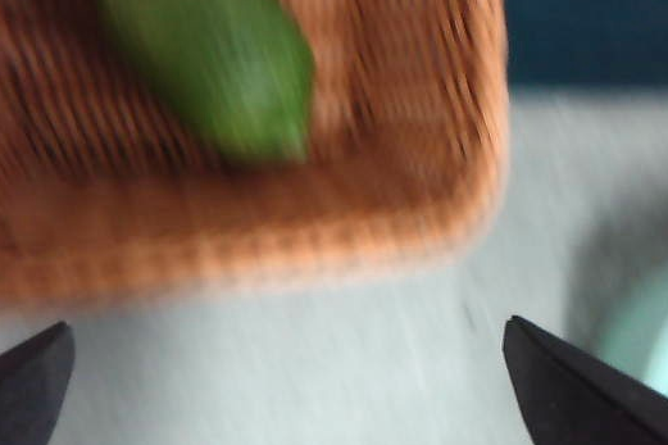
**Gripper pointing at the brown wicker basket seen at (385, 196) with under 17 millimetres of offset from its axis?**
No.

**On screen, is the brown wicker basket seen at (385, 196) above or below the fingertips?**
Above.

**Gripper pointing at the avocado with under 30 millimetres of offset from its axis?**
No.

